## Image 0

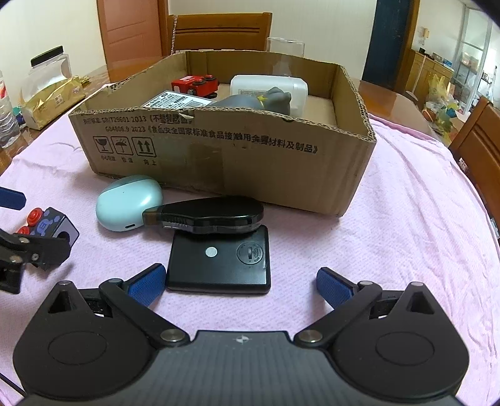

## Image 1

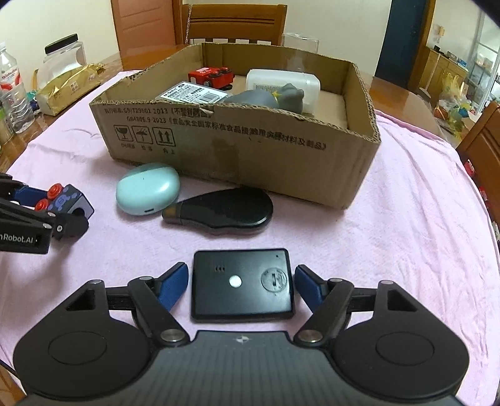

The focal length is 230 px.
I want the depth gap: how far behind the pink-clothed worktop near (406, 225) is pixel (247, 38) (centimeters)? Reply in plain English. 48.6 cm more distance.
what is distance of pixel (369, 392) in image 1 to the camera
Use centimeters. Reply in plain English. 3.2 cm or so.
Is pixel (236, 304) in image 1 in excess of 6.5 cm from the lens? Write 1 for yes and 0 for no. 1
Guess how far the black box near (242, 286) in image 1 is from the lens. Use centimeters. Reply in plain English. I'd say 13.3 cm.
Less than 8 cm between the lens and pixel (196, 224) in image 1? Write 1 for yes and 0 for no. 0
